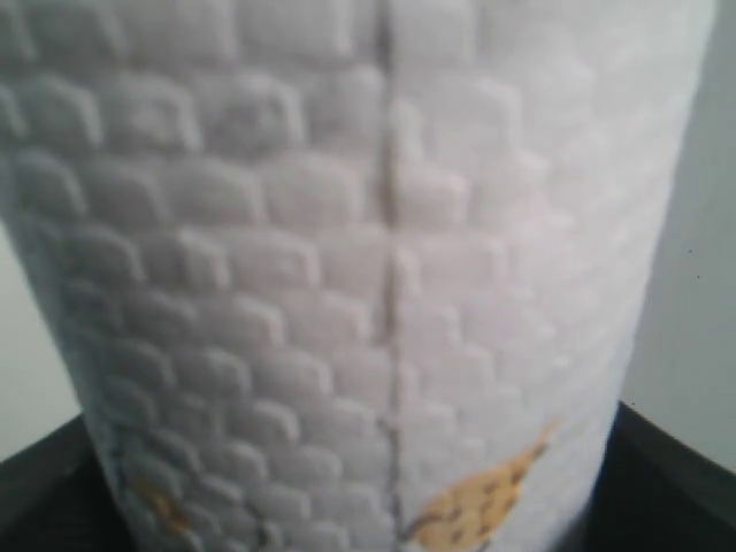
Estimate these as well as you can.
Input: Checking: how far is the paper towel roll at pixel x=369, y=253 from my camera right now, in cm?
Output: 5.0 centimetres.
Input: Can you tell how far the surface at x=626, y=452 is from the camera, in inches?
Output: 3.0 inches.
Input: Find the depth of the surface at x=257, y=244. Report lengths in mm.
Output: 50 millimetres.
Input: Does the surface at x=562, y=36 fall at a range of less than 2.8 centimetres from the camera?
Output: No.
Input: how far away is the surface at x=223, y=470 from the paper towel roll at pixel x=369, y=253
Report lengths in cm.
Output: 3.0 centimetres.
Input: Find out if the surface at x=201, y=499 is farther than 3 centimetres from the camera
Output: Yes.
